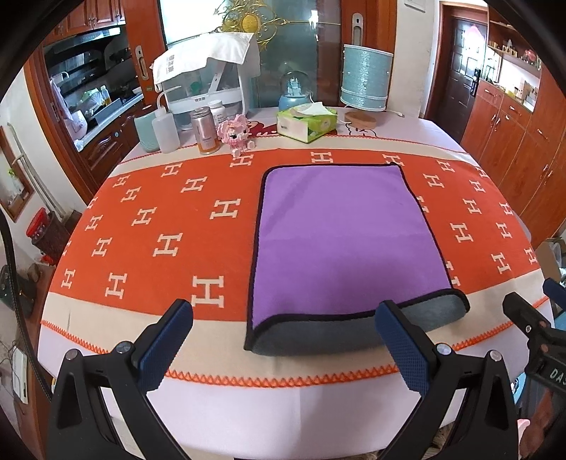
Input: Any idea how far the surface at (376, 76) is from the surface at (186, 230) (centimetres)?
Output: 57.6
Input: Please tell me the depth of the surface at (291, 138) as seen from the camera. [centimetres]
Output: 50.3
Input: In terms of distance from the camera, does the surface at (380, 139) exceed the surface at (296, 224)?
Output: Yes.
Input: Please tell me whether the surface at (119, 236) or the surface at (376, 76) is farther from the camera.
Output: surface at (376, 76)
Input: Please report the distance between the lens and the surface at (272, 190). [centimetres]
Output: 37.3
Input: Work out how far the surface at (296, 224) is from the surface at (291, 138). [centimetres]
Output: 28.9
